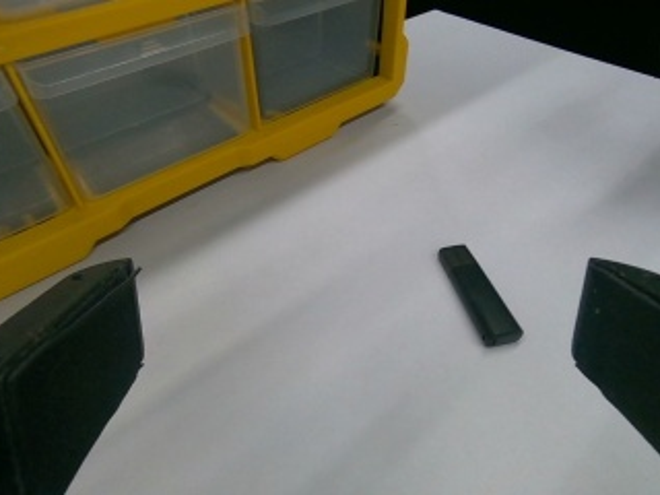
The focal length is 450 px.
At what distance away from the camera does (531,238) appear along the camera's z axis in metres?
0.26

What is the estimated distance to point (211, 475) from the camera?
0.558ft

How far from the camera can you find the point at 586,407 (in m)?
0.19

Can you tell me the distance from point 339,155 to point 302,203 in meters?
0.06

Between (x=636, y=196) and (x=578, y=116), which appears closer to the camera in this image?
(x=636, y=196)

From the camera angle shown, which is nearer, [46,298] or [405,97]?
[46,298]

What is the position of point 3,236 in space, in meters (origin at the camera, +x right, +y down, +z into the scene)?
(-0.170, -0.006, 0.223)

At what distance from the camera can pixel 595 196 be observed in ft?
0.95

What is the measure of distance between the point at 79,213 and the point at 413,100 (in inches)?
10.72

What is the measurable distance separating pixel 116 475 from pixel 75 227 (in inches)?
5.14

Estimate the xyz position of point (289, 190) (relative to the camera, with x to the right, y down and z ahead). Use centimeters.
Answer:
(-2.7, -3.7, 29.3)

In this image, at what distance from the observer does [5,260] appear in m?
0.22

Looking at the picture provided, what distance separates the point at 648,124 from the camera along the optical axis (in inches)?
13.70

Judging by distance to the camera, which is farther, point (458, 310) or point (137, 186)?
point (137, 186)

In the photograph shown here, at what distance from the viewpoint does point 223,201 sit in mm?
285

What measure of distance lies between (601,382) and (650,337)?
0.051 ft

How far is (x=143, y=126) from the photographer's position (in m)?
0.24

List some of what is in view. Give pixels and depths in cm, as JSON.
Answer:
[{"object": "stick", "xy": [481, 295], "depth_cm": 22.3}, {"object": "organizer", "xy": [128, 124], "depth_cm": 23.8}]
